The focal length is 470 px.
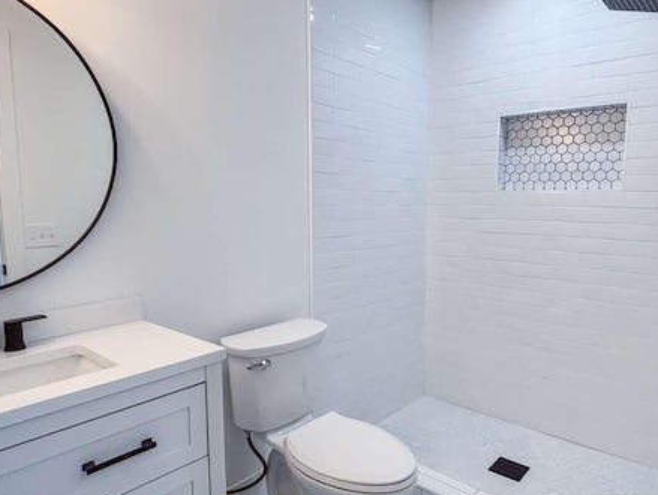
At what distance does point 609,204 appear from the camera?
219 centimetres

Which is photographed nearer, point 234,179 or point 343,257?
point 234,179

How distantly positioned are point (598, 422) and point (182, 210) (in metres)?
2.20

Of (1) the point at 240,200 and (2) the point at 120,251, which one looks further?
(1) the point at 240,200

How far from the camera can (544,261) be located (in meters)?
2.42

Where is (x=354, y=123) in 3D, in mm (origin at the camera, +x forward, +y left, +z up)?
(2319, -131, 603)

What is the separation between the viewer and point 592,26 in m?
2.16

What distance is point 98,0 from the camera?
1.49m

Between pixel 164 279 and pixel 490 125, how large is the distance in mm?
1858

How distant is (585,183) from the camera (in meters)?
2.31

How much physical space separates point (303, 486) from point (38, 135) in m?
1.32

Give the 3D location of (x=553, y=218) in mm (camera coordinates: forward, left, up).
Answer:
(2369, -1163, 150)

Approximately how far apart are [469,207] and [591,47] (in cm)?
98

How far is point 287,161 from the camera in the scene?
2.04 meters

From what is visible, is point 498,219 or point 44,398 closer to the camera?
point 44,398

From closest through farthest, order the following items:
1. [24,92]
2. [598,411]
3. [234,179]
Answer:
[24,92], [234,179], [598,411]

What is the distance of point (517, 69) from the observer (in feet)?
7.95

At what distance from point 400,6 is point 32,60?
71.4 inches

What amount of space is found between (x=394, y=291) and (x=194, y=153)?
1.38 metres

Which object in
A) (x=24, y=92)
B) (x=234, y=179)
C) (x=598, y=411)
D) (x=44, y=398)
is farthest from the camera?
(x=598, y=411)

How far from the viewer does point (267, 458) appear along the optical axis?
79.0 inches

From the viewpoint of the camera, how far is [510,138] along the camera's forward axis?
257 cm

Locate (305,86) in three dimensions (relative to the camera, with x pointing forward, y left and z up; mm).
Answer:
(2088, 98, 702)
